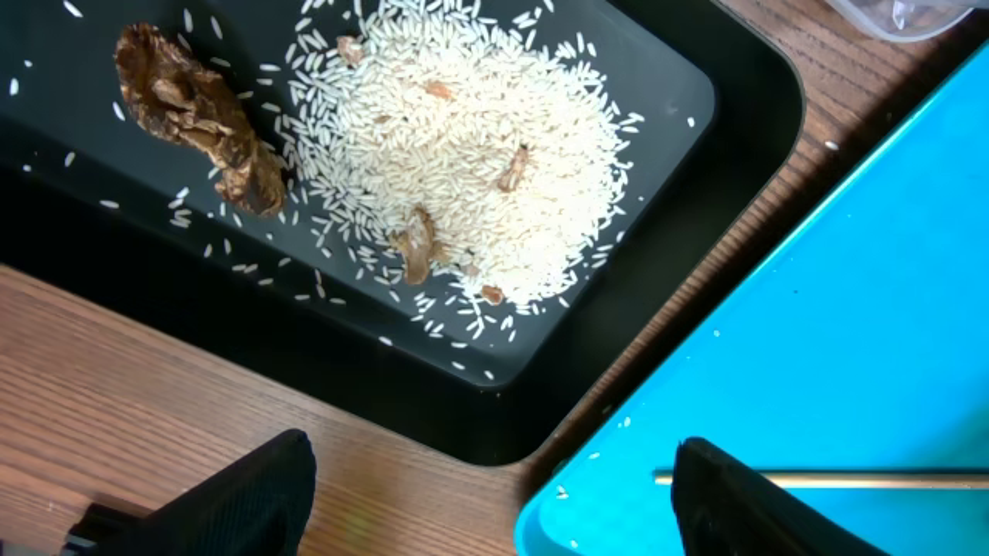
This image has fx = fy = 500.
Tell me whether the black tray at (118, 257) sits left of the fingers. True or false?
true

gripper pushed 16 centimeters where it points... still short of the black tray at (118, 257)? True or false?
false

